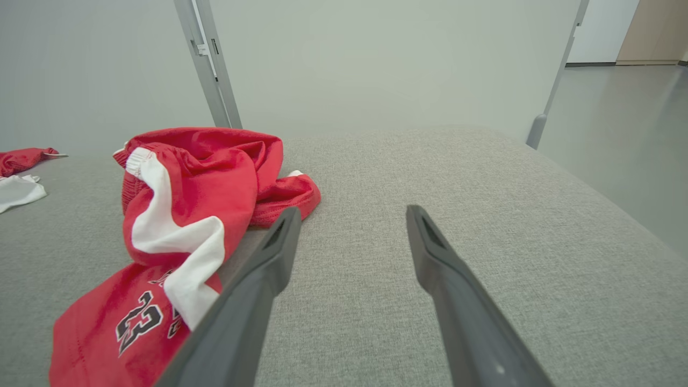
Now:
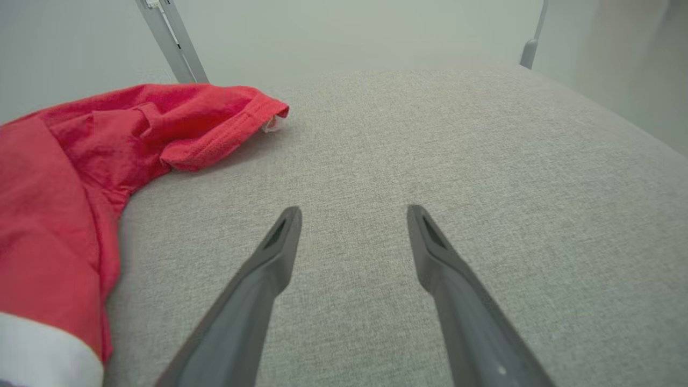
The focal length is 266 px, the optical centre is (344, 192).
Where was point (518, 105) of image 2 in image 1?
[524, 190]
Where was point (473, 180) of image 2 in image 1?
[480, 262]
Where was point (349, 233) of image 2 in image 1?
[365, 300]
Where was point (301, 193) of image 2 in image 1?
[324, 255]
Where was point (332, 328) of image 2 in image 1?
out of view
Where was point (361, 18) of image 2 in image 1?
[385, 83]
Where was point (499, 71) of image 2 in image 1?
[508, 153]
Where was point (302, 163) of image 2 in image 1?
[327, 224]
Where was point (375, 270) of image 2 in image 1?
[387, 340]
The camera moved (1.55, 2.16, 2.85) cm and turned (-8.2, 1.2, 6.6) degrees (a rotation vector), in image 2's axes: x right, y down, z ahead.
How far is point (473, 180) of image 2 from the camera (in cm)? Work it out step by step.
In image 1: (480, 262)
Lens distortion: small
Corrected for the turn = (480, 262) rotated by (8.2, -1.2, -6.6) degrees = (475, 207)
Parallax in y = 207 - 180 = 27 px
Pixels from centre = 207 - 192 = 15 px
Depth = (focal length × move down - pixels from centre × move ahead) / parallax = (266 × 2.16 - 15 × 2.85) / 27 = (574.56 - 42.75) / 27 = 531.81 / 27 = 19.7 cm
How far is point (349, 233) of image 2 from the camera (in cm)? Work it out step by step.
In image 1: (365, 300)
Lens distortion: small
Corrected for the turn = (365, 300) rotated by (8.2, -1.2, -6.6) degrees = (368, 255)
Parallax in y = 255 - 233 = 22 px
Pixels from centre = 255 - 192 = 63 px
Depth = (focal length × move down - pixels from centre × move ahead) / parallax = (266 × 2.16 - 63 × 2.85) / 22 = (574.56 - 179.55) / 22 = 395.01 / 22 = 18.0 cm
